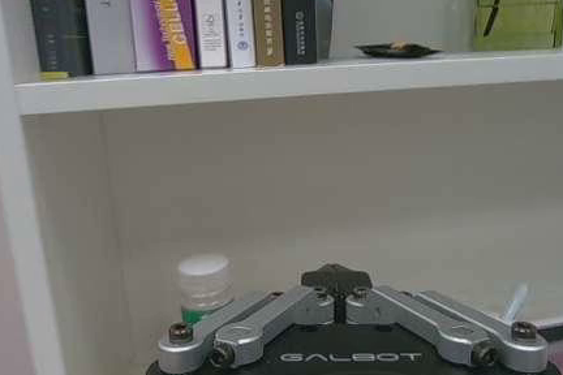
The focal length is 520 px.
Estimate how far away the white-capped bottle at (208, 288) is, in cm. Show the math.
Real span ≈ 3.3 cm
Edges: (181, 291), (230, 287)
Span in the image = √((230 - 181)² + (291 - 287)²) = 49 px
Distance from the camera = focal length · real span / span in the image = 520 · 3.3 / 49 = 35.0 cm
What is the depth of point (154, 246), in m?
0.537
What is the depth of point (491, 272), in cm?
63.6
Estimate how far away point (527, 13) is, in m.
0.511
